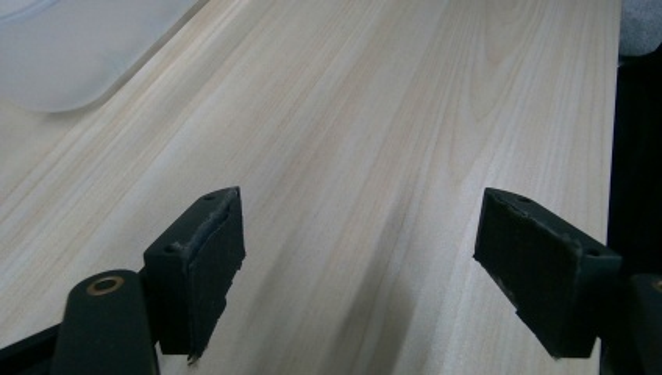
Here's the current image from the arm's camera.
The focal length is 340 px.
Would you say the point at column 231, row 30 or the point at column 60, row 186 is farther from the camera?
The point at column 231, row 30
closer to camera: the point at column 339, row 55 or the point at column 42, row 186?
The point at column 42, row 186
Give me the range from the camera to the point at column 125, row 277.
6.5 centimetres
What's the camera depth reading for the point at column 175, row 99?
15.4 centimetres
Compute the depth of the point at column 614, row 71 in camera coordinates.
19.5 centimetres
